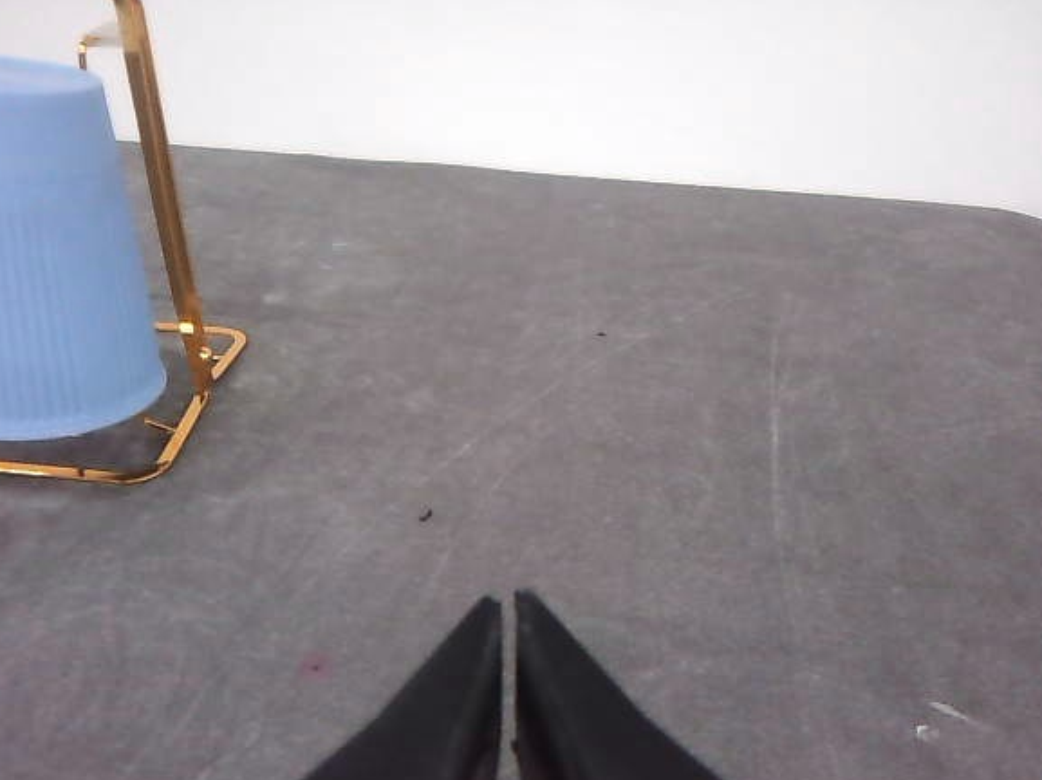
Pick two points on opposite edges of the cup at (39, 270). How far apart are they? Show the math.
Actual size ≈ 12.0 cm
Opposite edges: (39, 62), (39, 439)
Size in pixels = 439 - 62 = 377 px
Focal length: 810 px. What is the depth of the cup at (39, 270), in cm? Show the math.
Depth = focal length × actual size / size in pixels = 810 × 12.0 / 377 = 25.8 cm
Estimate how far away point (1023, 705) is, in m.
0.254
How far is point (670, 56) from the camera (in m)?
0.630
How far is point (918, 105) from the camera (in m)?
0.633
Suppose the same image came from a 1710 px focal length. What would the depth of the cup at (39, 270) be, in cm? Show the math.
Depth = focal length × actual size / size in pixels = 1710 × 12.0 / 377 = 54.4 cm
